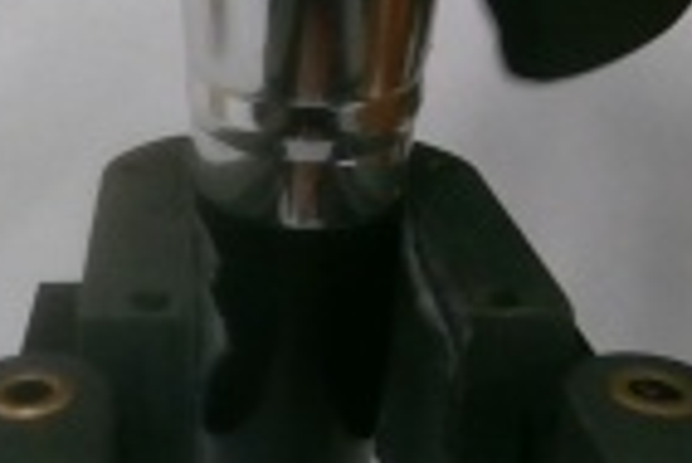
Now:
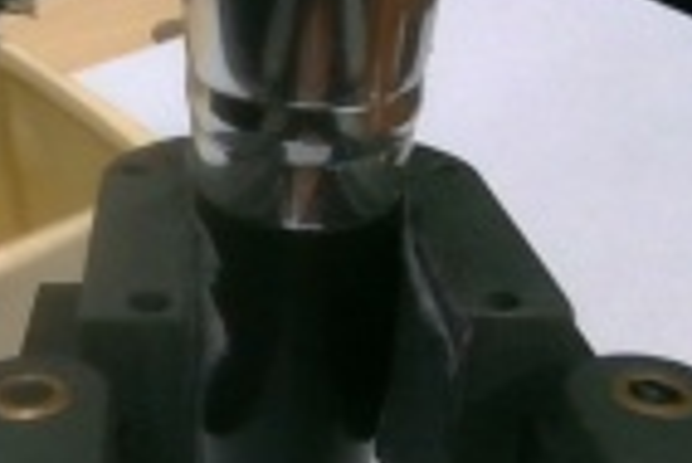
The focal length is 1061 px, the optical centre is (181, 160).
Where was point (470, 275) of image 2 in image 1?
on the gripper
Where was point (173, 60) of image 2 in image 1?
out of view
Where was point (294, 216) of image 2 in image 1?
on the gripper
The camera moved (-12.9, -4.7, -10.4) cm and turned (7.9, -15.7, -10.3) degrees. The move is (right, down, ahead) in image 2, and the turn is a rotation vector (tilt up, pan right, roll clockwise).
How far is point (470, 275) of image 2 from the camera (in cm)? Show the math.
Match in image 1: it moves with the camera, so can't triangulate
Depth ≈ 6.8 cm
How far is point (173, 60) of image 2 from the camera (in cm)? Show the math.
Match in image 1: out of view, so can't triangulate
Depth ≈ 48.6 cm
